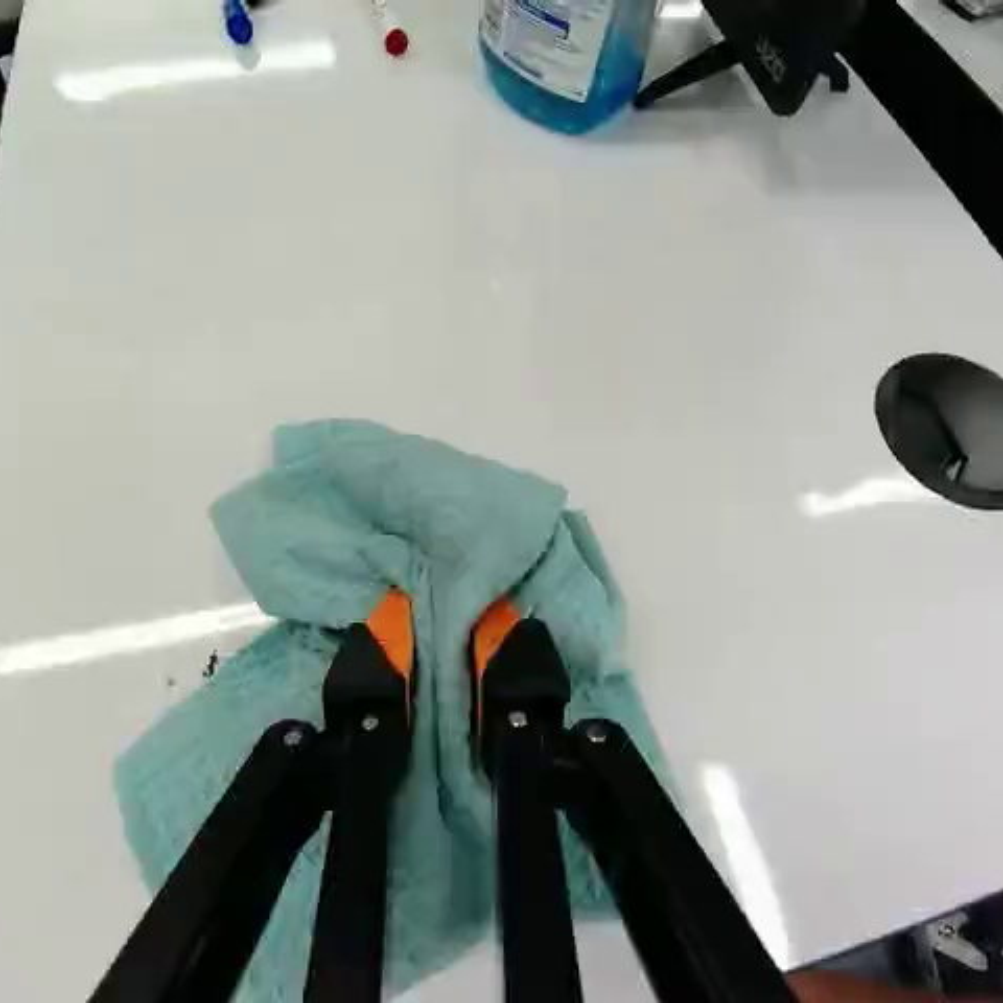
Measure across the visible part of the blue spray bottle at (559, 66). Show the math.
Real size ≈ 9.6 cm
Edges: (487, 66), (642, 66)
Apparent size = 642 - 487 = 155 px
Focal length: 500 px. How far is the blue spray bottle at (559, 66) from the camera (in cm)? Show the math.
Depth = focal length * real size / apparent size = 500 * 9.6 / 155 = 31.0 cm
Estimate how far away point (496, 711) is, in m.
0.130
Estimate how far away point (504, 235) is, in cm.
29.0
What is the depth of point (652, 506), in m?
0.235
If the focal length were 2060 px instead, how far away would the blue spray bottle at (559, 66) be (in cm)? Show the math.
Depth = focal length * real size / apparent size = 2060 * 9.6 / 155 = 127.6 cm
